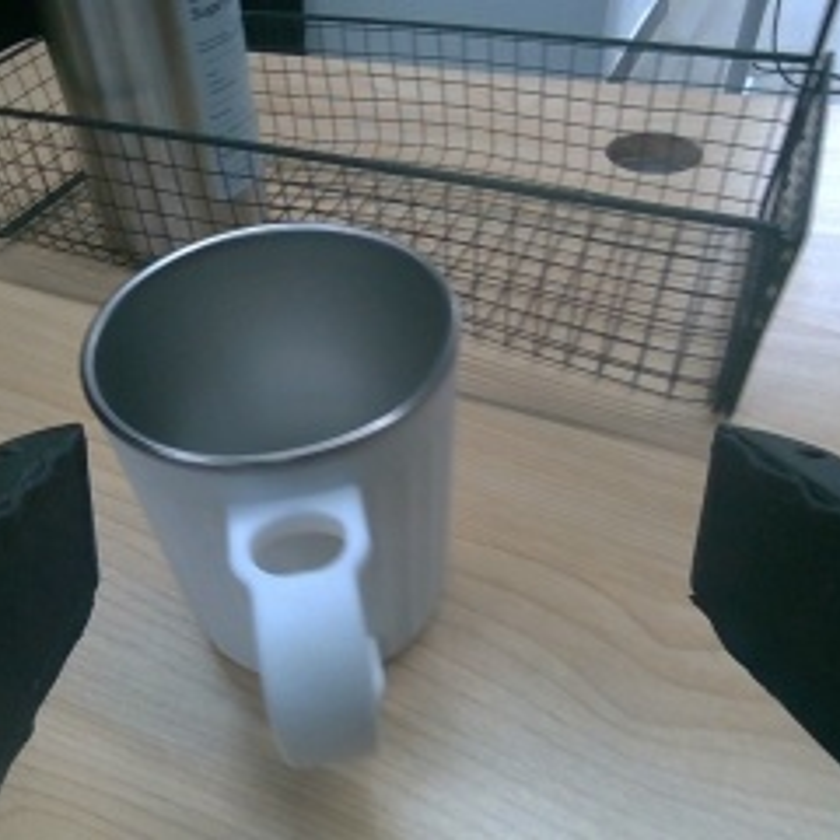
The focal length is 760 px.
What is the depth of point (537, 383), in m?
0.295
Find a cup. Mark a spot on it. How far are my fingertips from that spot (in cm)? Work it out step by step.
Where the fingertips would meet: pixel (387, 477), depth ≈ 11.2 cm
Cup: pixel (271, 355), depth ≈ 22.6 cm
Forward = object depth - fingertip depth = 22.6 - 11.2 = 11.4 cm
Right of the fingertips ≈ -2.5 cm
Down from the fingertips ≈ -2.8 cm
Distance = sqrt(forward^2 + right^2 + down^2) = sqrt(11.4^2 + (-2.5)^2 + (-2.8)^2) = 12.0 cm
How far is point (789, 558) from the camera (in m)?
0.076
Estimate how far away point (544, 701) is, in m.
0.208
